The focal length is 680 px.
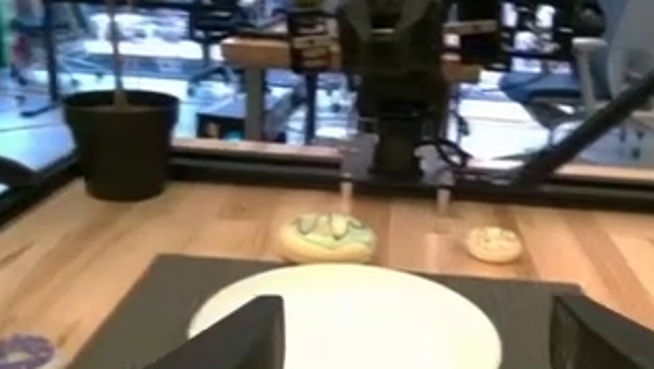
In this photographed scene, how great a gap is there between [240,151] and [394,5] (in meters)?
0.318

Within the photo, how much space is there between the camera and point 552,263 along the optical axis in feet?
1.975

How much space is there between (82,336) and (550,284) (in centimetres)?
36.7

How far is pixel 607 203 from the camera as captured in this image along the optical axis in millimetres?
748

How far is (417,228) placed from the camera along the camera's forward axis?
2.211 ft

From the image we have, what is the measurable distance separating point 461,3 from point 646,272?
0.291m

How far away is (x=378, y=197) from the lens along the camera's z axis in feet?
2.487

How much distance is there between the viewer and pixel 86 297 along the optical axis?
19.97 inches

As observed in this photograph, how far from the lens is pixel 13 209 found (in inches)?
25.69

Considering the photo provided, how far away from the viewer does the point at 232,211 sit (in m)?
0.699

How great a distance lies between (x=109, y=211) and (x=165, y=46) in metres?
3.449

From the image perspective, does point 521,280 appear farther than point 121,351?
Yes

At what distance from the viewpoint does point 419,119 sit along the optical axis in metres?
0.741

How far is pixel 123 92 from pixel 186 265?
265 mm

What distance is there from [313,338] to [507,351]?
0.439 feet

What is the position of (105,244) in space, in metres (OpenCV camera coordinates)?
(-0.195, 0.054, 0.602)

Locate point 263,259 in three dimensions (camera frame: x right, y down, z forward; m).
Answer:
(-0.054, 0.065, 0.588)

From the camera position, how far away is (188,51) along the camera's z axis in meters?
3.948

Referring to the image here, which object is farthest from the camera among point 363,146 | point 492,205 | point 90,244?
point 363,146

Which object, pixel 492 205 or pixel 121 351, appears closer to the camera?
pixel 121 351

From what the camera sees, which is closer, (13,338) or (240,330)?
(240,330)

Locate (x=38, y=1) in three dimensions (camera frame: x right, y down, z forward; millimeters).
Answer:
(-1821, -1157, 4399)

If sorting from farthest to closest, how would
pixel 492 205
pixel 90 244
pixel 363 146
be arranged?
pixel 363 146 → pixel 492 205 → pixel 90 244
